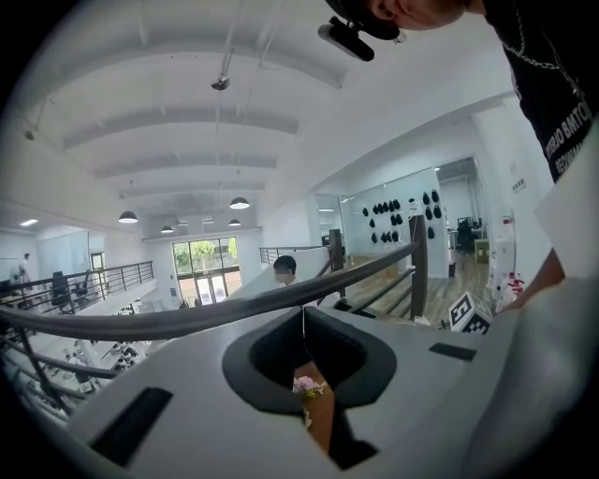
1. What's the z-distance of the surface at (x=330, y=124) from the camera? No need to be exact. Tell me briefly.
2.0 m or so.
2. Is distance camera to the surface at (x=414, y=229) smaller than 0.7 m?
no
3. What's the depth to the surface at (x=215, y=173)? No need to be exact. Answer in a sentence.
I'd estimate 3.8 m.
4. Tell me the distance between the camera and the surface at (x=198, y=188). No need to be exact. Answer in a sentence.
The camera is 4.1 m from the surface at (x=198, y=188).
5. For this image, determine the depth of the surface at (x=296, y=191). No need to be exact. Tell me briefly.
3.2 m from the camera.
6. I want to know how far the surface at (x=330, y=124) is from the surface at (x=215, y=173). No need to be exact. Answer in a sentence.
They're about 3.7 m apart.
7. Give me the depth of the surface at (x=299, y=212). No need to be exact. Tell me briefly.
About 3.7 m.
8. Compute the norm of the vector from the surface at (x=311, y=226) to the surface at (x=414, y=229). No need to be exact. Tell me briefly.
2.4 m or so.
